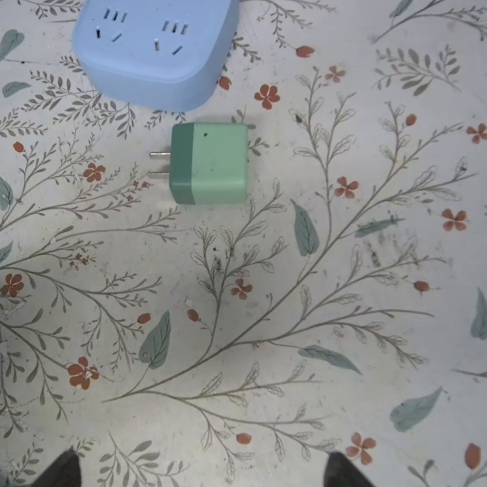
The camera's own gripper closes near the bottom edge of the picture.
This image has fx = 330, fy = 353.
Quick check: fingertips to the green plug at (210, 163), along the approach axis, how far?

Roughly 137 mm

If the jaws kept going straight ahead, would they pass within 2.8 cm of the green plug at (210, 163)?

No

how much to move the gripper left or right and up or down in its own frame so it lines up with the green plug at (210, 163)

Right by 7 mm and up by 59 mm

